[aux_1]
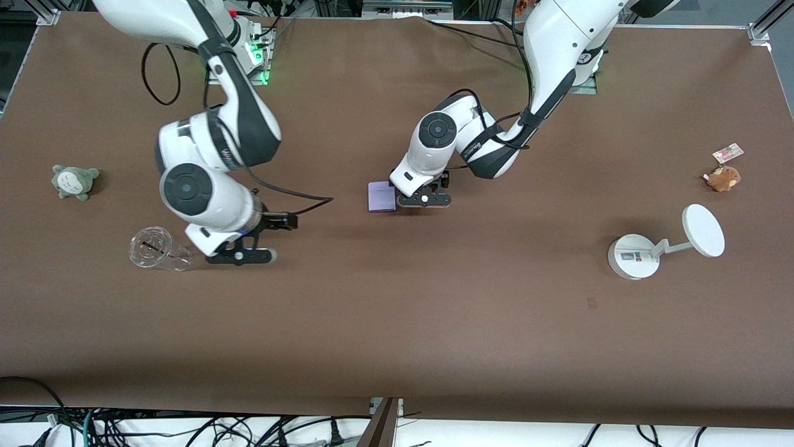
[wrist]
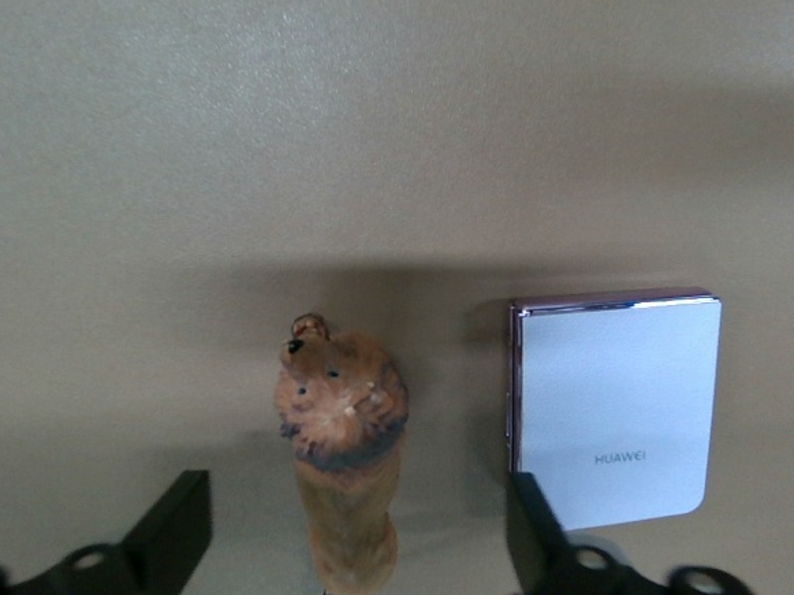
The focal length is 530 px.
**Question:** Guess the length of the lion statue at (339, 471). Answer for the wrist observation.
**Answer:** I'd guess 96mm.

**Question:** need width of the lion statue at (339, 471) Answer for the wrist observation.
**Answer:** The lion statue at (339, 471): about 34mm.

